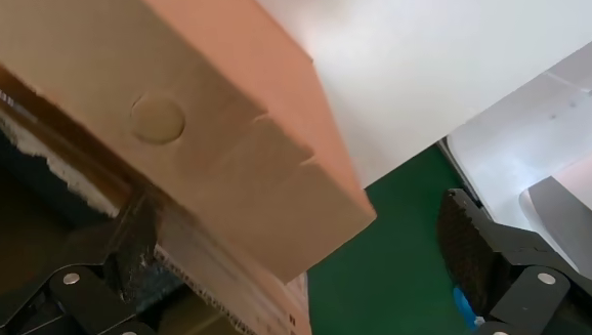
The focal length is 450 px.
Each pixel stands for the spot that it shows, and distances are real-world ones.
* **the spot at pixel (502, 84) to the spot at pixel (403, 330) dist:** 77.7 centimetres
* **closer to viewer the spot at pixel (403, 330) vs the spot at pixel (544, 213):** the spot at pixel (544, 213)
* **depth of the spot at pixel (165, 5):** 14.5 centimetres
